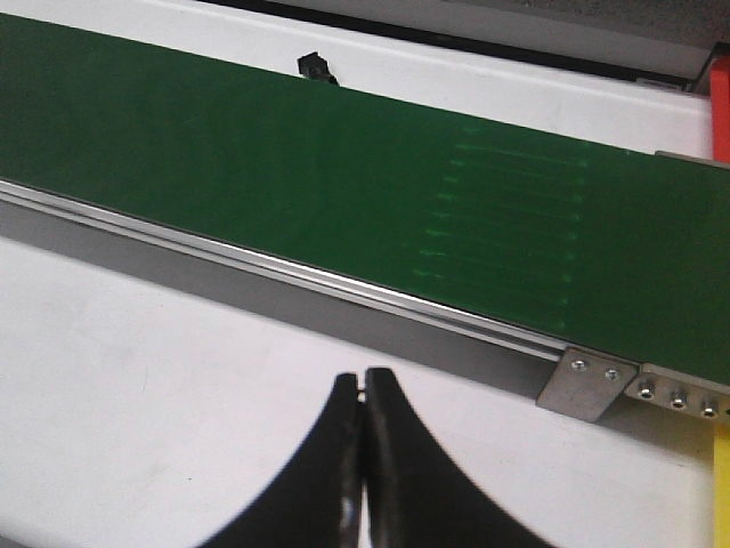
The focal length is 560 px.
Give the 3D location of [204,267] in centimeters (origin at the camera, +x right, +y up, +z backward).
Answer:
(-10.0, -0.4, -36.0)

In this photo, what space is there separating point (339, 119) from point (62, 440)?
0.819ft

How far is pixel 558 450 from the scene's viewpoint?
1.018ft

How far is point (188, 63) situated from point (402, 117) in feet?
0.525

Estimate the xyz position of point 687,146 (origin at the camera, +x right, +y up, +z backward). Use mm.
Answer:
(259, 91, -452)

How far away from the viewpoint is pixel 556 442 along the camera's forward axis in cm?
31.3

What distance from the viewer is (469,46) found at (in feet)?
1.734

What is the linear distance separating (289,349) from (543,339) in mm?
152

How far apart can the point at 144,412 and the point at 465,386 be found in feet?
0.612

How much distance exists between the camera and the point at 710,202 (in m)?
0.323

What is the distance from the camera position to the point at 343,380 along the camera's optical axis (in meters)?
0.109

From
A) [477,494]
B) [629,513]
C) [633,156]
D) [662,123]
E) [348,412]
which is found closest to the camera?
[477,494]

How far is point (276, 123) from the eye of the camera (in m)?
0.364

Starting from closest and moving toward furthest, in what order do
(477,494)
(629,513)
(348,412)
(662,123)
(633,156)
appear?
(477,494), (348,412), (629,513), (633,156), (662,123)

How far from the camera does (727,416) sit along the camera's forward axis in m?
0.264

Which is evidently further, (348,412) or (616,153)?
(616,153)

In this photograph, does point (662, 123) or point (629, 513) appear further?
point (662, 123)

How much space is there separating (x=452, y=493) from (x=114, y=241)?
1.144 ft

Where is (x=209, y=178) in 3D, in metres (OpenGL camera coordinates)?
(-0.090, 0.049, -0.334)

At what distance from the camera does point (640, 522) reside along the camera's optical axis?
0.950ft

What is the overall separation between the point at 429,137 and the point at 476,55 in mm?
214

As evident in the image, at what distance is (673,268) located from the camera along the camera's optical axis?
29.6 centimetres

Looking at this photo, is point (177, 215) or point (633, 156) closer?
point (177, 215)
